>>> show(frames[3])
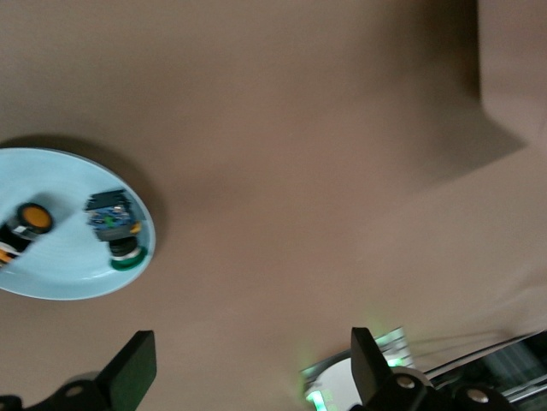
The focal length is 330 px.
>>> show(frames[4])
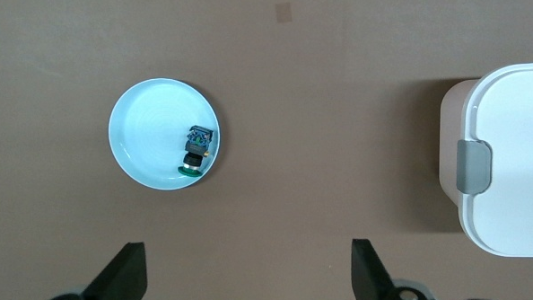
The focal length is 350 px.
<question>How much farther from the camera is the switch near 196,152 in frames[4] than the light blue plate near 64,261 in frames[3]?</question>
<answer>18.7 cm.</answer>
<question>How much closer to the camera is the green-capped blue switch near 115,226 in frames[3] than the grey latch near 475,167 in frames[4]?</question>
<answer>9.3 cm.</answer>
